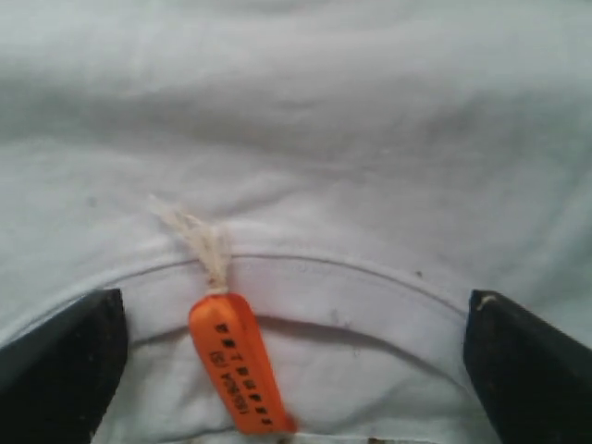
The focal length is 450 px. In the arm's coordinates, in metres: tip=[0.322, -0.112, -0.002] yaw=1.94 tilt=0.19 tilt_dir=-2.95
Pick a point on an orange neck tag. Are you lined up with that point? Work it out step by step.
Orange neck tag: pixel (223, 323)
Where the gripper would land: (299, 311)
Gap right in the image ≈ -0.019 m
Gap up in the image ≈ 0.003 m
Image right, in the arm's axes = (cos(yaw), sin(yaw)) = (cos(1.94), sin(1.94)) = (-0.361, 0.933)
Image up, in the arm's axes = (-sin(yaw), cos(yaw)) = (-0.933, -0.361)
Move = gap right * image right + gap up * image up = -0.019 * (-0.361, 0.933) + 0.003 * (-0.933, -0.361) = (0.004, -0.019) m
Target = tip + move = (0.322, -0.112) + (0.004, -0.019) = (0.326, -0.131) m
Length of the move = sqrt(0.004^2 + (-0.019)^2) = 0.019 m
Lined up (within 0.02 m)? 0.019 < 0.02, so yes
